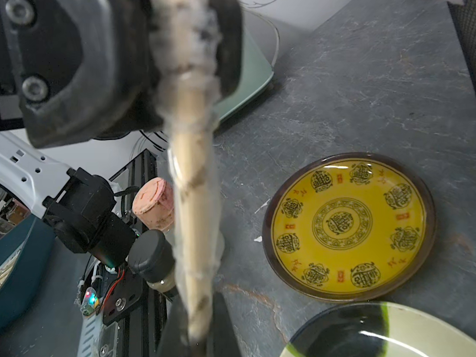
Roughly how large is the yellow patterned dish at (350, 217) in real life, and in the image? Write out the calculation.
Real size: about 14.1 cm
Edge pixels: (349, 153), (349, 301)
Size in the image = 301 - 153 = 148 px
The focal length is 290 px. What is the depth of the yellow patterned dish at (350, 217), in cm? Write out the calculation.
Depth = focal length * real size / size in the image = 290 * 14.1 / 148 = 27.6 cm
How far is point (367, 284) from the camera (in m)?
0.226
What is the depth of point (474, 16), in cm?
19.2
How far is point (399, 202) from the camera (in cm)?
25.6
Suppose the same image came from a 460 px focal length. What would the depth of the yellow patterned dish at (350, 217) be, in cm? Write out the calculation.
Depth = focal length * real size / size in the image = 460 * 14.1 / 148 = 43.8 cm
